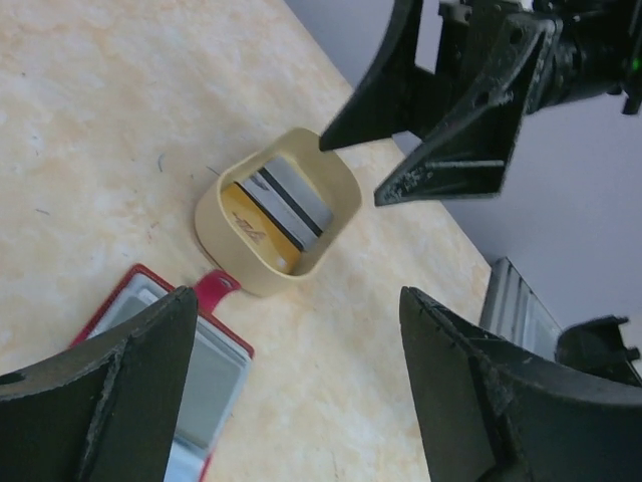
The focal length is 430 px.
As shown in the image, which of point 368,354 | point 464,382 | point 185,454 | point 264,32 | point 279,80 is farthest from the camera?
point 264,32

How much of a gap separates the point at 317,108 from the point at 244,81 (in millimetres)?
117

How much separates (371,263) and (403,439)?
17.7 cm

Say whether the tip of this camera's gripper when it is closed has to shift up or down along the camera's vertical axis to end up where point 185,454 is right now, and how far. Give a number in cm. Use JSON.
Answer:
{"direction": "down", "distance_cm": 9.8}

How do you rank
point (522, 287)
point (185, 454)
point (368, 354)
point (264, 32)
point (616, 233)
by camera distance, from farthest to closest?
1. point (522, 287)
2. point (616, 233)
3. point (264, 32)
4. point (368, 354)
5. point (185, 454)

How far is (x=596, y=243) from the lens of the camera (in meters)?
0.699

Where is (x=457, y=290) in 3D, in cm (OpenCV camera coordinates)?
(18.1, 6.6, 58.7)

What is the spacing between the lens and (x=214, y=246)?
1.025 feet

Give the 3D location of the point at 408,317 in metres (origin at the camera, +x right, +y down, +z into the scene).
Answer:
(0.027, 0.024, 0.136)

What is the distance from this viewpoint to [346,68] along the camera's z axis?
2.341ft

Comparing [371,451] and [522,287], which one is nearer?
[371,451]

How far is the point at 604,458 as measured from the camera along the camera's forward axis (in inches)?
2.17

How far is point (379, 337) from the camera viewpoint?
0.423 meters

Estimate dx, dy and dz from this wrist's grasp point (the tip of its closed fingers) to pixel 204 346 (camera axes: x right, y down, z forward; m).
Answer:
(-0.065, 0.047, 0.118)

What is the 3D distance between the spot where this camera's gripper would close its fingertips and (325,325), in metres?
0.237

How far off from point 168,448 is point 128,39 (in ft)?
1.241

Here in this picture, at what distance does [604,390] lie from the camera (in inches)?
2.66

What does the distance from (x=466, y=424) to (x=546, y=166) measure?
68.4 cm

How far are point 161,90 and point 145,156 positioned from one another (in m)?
0.082

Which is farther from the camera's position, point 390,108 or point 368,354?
point 368,354

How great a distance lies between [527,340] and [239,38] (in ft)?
1.904

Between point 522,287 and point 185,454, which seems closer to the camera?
point 185,454

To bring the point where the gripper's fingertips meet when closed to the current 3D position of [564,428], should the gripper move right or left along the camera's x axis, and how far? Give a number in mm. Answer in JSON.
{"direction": "right", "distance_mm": 41}

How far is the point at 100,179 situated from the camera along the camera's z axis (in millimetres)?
292

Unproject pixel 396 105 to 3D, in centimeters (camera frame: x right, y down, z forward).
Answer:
(5.6, -10.1, 32.8)

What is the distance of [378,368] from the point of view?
402 millimetres

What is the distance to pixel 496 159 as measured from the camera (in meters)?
0.265
